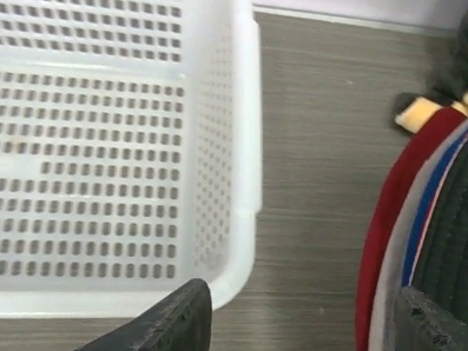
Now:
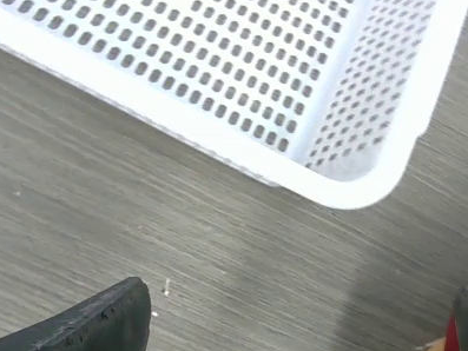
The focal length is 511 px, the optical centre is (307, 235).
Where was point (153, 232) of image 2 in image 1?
out of view
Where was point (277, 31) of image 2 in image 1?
[127, 153]
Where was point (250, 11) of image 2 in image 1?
[95, 148]
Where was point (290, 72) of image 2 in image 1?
[152, 184]
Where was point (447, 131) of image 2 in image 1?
[315, 163]
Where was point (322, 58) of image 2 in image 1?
[176, 157]
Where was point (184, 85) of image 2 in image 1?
[63, 242]
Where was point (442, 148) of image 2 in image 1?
[318, 181]
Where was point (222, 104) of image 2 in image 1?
[103, 242]
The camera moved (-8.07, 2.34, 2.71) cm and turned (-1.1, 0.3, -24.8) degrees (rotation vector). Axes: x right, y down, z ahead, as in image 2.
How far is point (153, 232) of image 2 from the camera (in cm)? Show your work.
Match in image 1: out of view, so can't triangulate
Depth ≈ 31.6 cm
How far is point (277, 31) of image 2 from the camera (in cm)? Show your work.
Match in image 1: (127, 153)
Lens distortion: small
Without the rotation = (127, 153) rotated by (1.1, -0.3, 24.8) degrees = (177, 74)
Disparity in x = 177 - 277 = -100 px
Pixels from centre = 177 - 307 = -130 px
Depth = (focal length * move right - pixels from centre * move ahead) / disparity = (511 * (-8.07) - (-130) * 2.71) / (-100) = (-4123.77 - (-352.3)) / (-100) = -3771.47 / (-100) = 37.7 cm
